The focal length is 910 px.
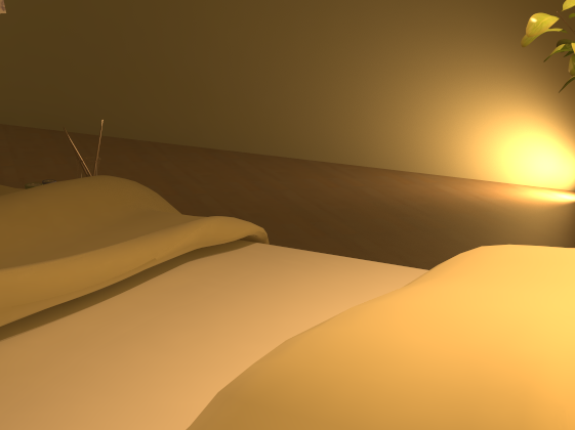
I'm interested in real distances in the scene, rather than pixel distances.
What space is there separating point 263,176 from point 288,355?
11.4 feet

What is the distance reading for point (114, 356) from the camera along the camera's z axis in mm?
1298

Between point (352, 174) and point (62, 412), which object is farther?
point (352, 174)

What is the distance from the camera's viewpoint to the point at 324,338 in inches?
40.8

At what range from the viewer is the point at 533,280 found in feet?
3.73

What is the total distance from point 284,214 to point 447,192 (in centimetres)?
91

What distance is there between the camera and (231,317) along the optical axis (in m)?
1.46

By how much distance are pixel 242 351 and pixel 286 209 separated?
8.22ft

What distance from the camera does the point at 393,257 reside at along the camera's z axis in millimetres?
3178

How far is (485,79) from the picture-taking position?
444 centimetres

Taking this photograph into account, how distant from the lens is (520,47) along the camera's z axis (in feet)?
14.2

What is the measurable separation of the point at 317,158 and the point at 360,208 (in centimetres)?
108

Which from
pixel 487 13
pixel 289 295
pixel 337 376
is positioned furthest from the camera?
pixel 487 13

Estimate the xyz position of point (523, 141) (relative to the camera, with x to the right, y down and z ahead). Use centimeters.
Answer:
(115, -36, 442)

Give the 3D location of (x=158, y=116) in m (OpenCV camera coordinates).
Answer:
(-0.75, -0.57, 5.30)

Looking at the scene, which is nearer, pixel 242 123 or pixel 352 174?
pixel 352 174

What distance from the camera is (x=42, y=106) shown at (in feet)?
18.6

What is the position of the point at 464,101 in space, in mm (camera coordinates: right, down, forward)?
(878, -560, 4502)

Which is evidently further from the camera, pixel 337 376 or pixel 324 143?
pixel 324 143

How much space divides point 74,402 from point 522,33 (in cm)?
362

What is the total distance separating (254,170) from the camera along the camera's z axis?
4.61 m

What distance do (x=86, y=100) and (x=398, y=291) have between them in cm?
460

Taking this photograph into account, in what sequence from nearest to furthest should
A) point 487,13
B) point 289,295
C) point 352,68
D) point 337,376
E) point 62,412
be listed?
point 337,376 < point 62,412 < point 289,295 < point 487,13 < point 352,68
